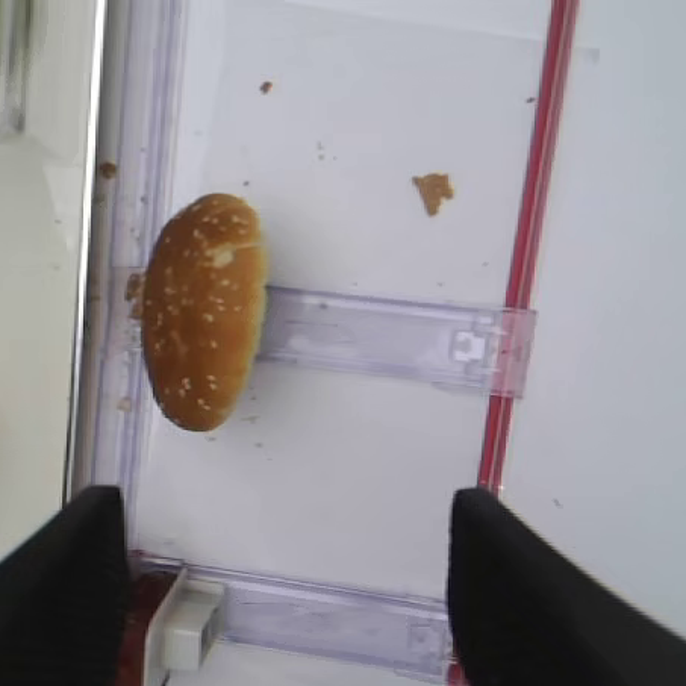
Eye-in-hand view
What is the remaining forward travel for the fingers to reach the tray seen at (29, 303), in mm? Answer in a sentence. The fingertips would draw even with the tray seen at (29, 303) after a forward move of 226 millimetres.
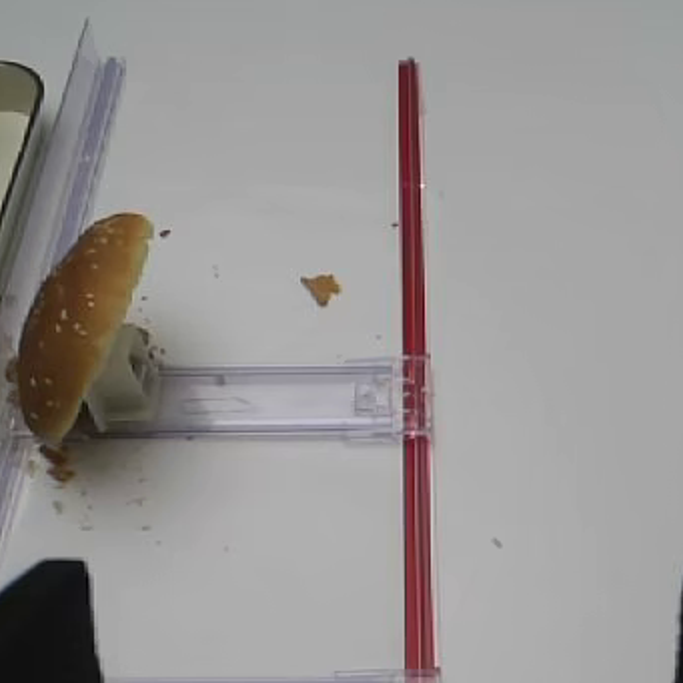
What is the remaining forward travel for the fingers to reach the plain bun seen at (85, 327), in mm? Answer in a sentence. The fingertips would draw even with the plain bun seen at (85, 327) after a forward move of 218 millimetres.
